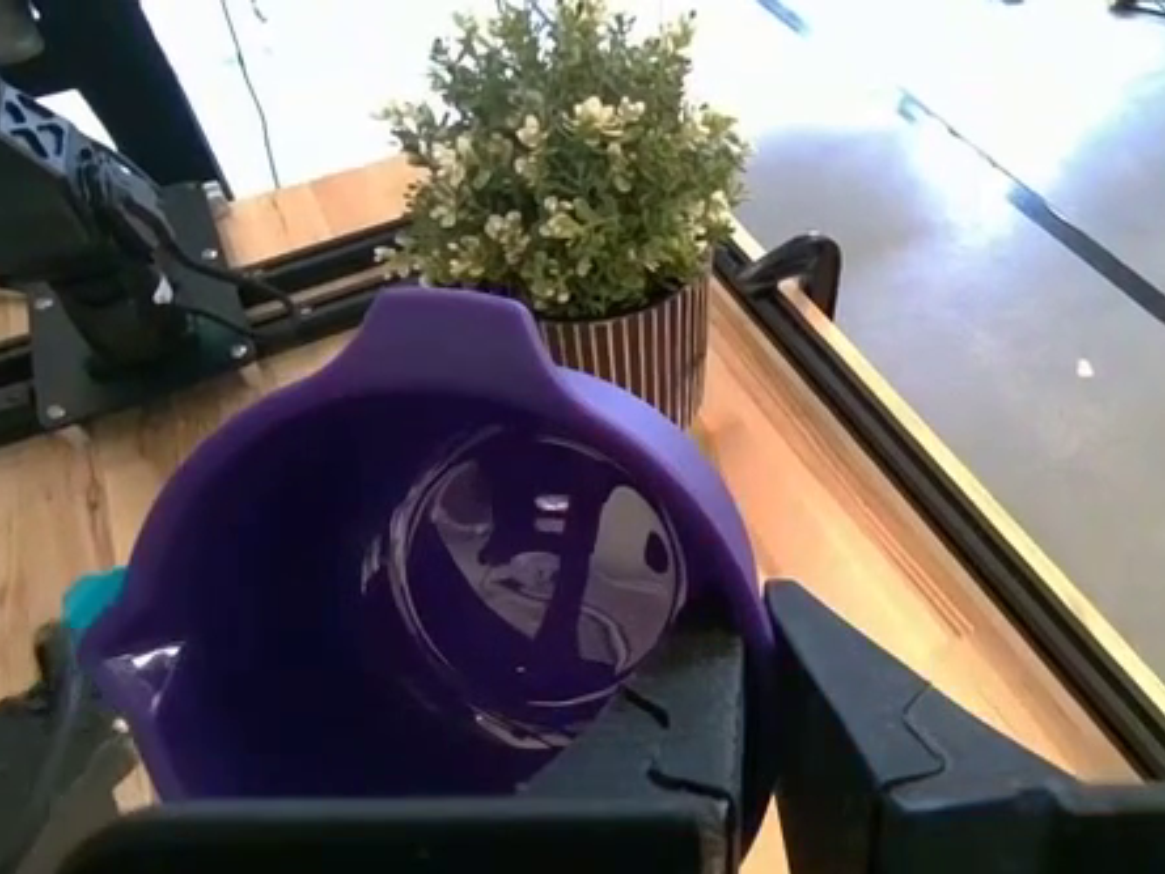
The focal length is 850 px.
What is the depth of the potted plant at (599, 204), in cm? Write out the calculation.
Physical span ~ 14.3 cm
Opposite edges: (423, 170), (732, 230)
Span in pixels = sqrt((732 - 423)**2 + (230 - 170)**2) = 315 px
Distance = focal length * physical span / span in pixels = 850 * 14.3 / 315 = 38.6 cm
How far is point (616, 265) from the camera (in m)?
0.376
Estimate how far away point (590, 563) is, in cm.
13.1
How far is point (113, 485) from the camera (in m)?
0.496
